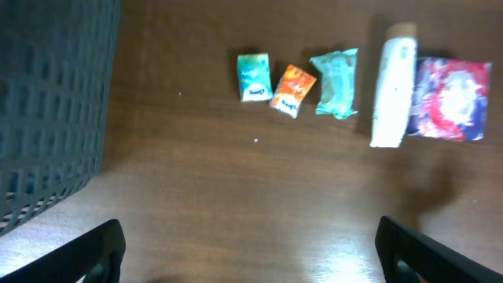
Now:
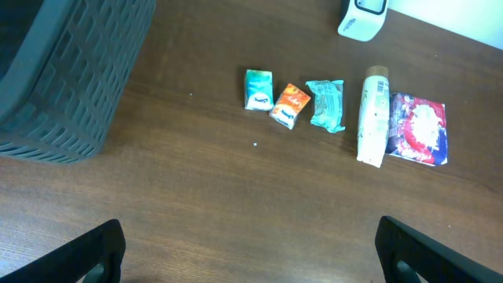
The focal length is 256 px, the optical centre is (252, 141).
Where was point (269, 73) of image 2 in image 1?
[265, 56]
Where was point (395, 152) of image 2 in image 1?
[417, 133]
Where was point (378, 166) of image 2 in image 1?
[396, 147]
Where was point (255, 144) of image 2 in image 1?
[255, 140]
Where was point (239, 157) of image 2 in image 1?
[240, 157]
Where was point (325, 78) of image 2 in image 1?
[335, 47]
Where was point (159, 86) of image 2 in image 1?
[145, 90]
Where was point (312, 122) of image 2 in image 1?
[318, 111]
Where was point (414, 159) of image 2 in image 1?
[440, 138]
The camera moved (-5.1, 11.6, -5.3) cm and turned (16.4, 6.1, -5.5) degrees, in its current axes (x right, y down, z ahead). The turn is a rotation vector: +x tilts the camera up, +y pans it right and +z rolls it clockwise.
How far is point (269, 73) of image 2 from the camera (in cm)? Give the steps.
In image 1: (265, 56)
Lens distortion: small
Without the rotation = (265, 56) rotated by (-16.4, -6.1, 5.5) degrees = (242, 132)
Parallax in y = 132 - 73 = 59 px
Pixels from centre = 132 - 141 = -9 px
Depth = (focal length * move down - pixels from centre * move ahead) / parallax = (256 * 11.6 - (-9) * (-5.3)) / 59 = (2969.6 - 47.7) / 59 = 2921.9 / 59 = 49.5 cm
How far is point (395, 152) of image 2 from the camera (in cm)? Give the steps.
In image 1: (417, 133)
Lens distortion: small
Without the rotation = (417, 133) rotated by (-16.4, -6.1, 5.5) degrees = (383, 220)
Parallax in y = 220 - 152 = 68 px
Pixels from centre = 220 - 141 = 79 px
Depth = (focal length * move down - pixels from centre * move ahead) / parallax = (256 * 11.6 - 79 * (-5.3)) / 68 = (2969.6 - (-418.7)) / 68 = 3388.3 / 68 = 49.8 cm
